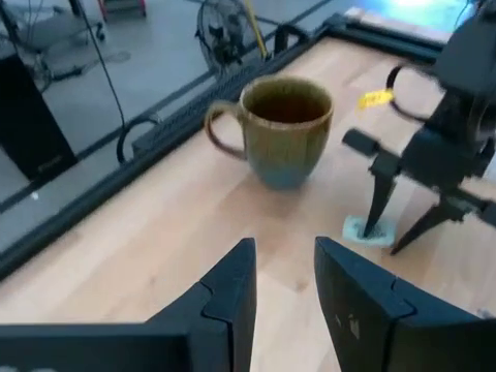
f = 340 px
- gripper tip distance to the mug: 335 mm.
